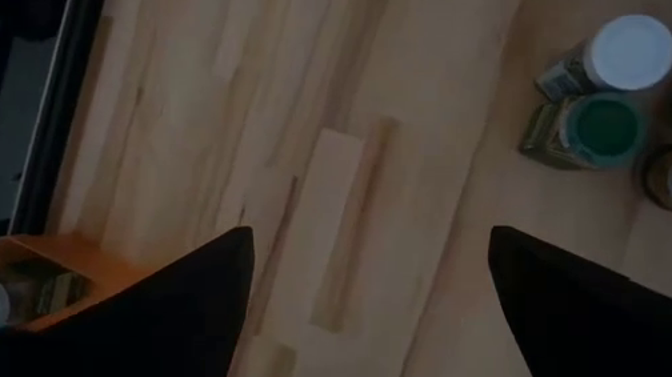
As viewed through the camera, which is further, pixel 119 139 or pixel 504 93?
pixel 119 139

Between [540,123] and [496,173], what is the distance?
0.060 m

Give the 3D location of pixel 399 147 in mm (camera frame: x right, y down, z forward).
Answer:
(56, -37, 383)

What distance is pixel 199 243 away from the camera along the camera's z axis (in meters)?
0.423

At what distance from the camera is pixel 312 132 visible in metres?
0.396

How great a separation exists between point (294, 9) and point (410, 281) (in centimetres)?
26.9

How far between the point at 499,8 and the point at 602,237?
0.693 feet

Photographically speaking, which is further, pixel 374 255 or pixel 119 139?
pixel 119 139

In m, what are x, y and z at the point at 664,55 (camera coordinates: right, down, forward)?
(0.192, -0.078, 0.247)

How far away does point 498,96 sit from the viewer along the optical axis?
366 millimetres

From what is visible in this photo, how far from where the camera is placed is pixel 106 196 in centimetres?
43.9

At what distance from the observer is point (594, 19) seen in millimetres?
349

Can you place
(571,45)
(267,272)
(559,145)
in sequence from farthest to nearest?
(267,272) → (571,45) → (559,145)

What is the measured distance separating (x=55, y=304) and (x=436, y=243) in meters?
0.349

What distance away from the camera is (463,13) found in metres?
0.367

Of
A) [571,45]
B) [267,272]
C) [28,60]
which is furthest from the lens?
[28,60]

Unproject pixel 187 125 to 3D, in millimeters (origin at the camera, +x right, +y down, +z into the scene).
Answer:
(-145, -61, 419)

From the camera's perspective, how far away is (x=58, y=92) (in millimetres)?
430

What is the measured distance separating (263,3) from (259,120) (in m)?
0.110

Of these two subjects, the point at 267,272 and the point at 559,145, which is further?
the point at 267,272

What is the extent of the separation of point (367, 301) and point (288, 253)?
0.085 metres

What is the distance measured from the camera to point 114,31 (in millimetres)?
427

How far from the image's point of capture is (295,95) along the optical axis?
397 mm
